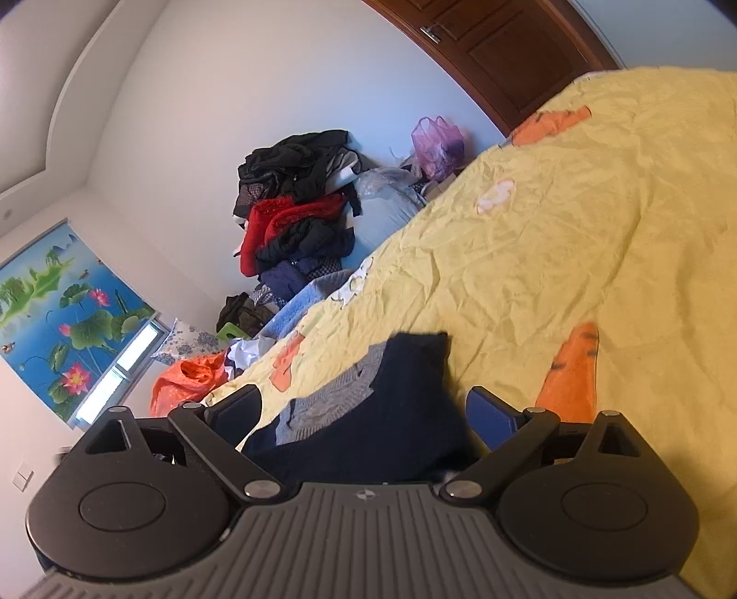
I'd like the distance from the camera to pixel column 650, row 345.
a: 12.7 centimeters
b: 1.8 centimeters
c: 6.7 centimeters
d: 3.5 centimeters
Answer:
a
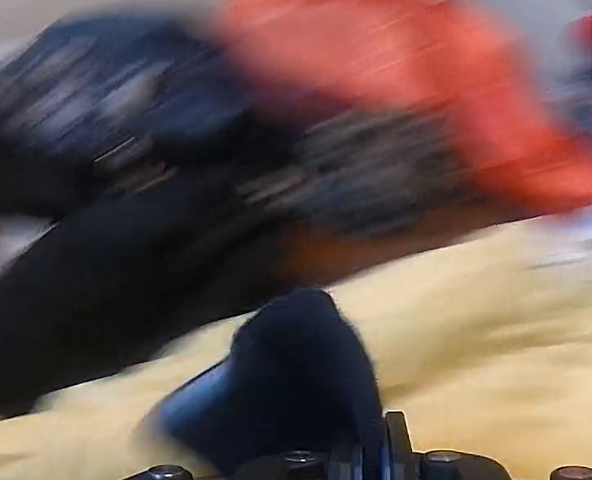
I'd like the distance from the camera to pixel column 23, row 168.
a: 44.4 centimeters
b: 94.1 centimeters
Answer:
a
